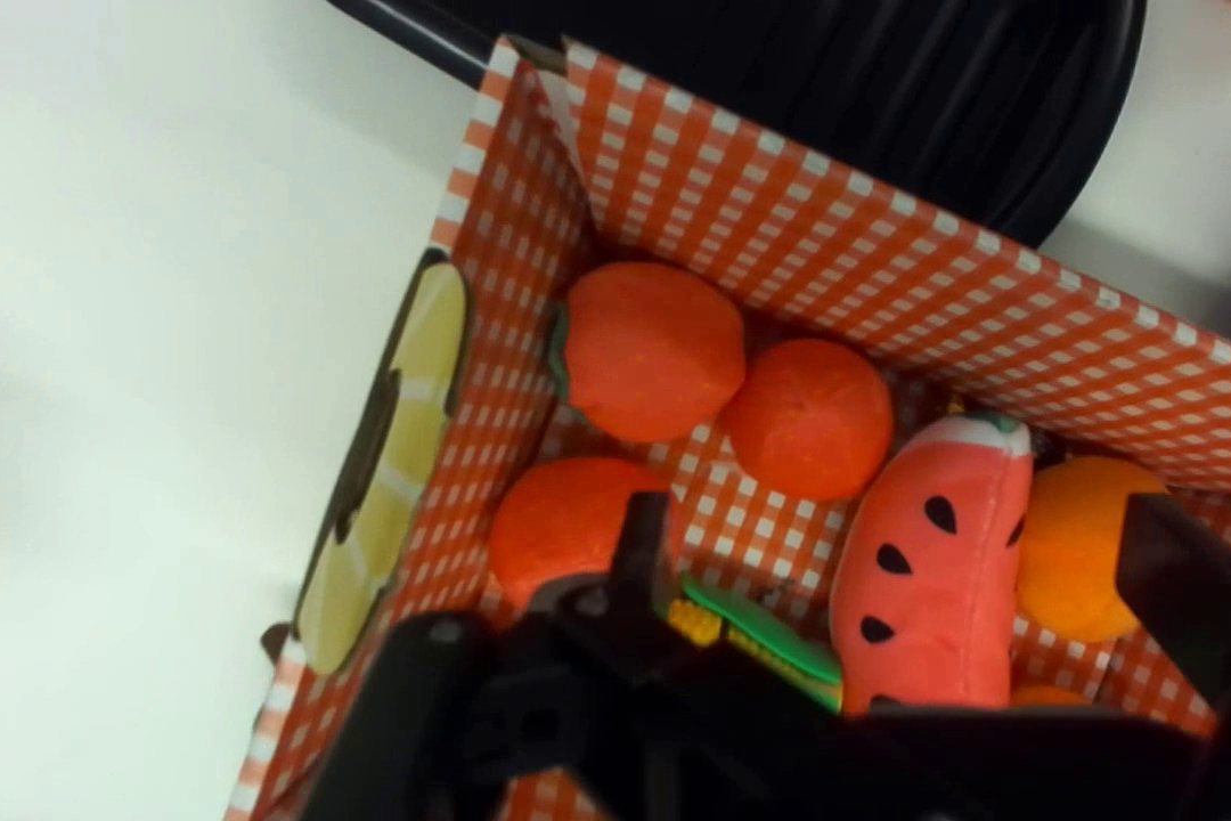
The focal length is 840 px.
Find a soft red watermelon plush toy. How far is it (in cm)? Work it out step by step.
Location: (922, 600)
Endpoints: (844, 556), (1016, 573)
Size in the image = √((1016 - 844)² + (573 - 556)²) = 173 px
Real size ≈ 4.9 cm
Distance from the camera = focal length · real size / size in the image = 840 · 4.9 / 173 = 23.8 cm
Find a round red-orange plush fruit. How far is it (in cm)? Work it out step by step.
Location: (810, 412)
Endpoints: (772, 488), (853, 351)
Size in the image = √((853 - 772)² + (488 - 351)²) = 159 px
Real size ≈ 4.7 cm
Distance from the camera = focal length · real size / size in the image = 840 · 4.7 / 159 = 24.8 cm
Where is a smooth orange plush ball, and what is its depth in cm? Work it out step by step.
Location: (1069, 596)
Endpoints: (1066, 637), (1106, 458)
Size in the image = √((1106 - 1066)² + (637 - 458)²) = 183 px
Real size ≈ 5.7 cm
Distance from the camera = focal length · real size / size in the image = 840 · 5.7 / 183 = 26.2 cm
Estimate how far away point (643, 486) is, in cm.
24.2
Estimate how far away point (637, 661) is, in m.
0.099
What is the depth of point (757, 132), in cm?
17.6
